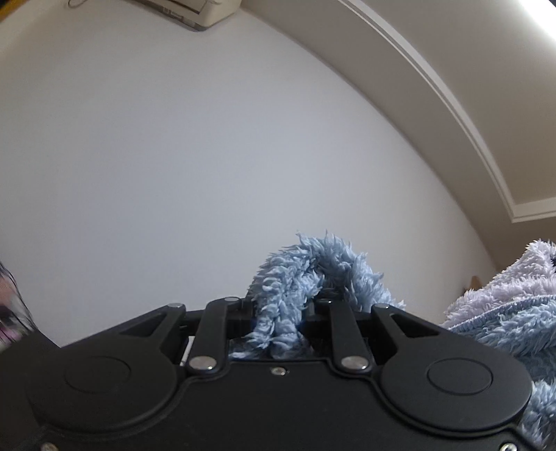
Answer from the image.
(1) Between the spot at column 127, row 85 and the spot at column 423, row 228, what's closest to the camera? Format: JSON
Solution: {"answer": "spot at column 127, row 85"}
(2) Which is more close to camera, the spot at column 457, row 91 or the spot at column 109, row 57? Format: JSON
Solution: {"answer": "spot at column 109, row 57"}
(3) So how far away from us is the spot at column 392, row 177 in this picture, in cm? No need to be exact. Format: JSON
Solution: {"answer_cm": 124}
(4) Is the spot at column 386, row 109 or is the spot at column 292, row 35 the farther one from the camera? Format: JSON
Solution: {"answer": "spot at column 386, row 109"}
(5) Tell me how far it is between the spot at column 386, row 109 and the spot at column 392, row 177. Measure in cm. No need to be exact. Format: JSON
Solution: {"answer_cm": 38}
